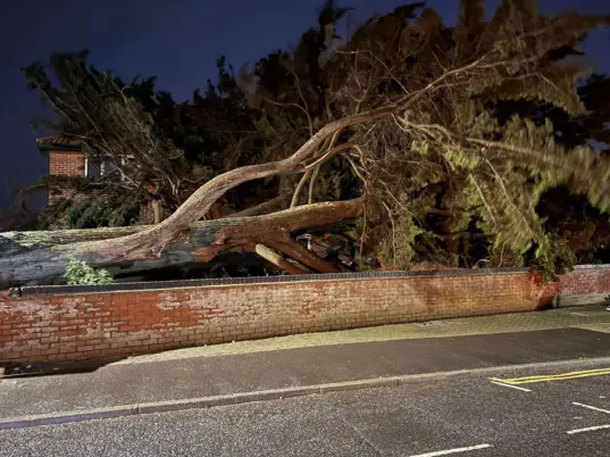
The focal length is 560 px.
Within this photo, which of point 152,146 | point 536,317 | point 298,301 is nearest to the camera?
point 298,301

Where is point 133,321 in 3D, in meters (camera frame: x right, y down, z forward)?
(-2.64, 1.42, 8.83)

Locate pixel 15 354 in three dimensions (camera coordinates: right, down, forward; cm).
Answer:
(-403, 175, 806)

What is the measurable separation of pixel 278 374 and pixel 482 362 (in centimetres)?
300

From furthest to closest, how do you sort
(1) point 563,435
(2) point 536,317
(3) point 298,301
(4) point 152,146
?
(4) point 152,146
(2) point 536,317
(3) point 298,301
(1) point 563,435

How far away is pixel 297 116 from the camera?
16.3 meters

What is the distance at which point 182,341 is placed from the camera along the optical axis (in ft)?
30.2

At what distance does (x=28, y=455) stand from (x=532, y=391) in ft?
17.9

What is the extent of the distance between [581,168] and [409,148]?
3756 millimetres

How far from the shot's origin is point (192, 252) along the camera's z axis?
37.5 ft

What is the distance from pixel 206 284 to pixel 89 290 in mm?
1829

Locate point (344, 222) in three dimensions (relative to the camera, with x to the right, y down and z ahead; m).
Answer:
(0.99, -0.16, 14.01)

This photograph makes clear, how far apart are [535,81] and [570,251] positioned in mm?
4851

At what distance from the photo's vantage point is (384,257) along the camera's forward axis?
12790 mm

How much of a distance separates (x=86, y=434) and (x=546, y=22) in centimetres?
1016

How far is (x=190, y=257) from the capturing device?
11378mm

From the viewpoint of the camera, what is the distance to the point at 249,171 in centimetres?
1207

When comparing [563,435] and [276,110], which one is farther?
[276,110]

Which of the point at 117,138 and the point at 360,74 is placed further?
the point at 117,138

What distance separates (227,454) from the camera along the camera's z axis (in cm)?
490

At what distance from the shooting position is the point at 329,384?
274 inches

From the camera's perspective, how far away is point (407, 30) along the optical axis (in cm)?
1283
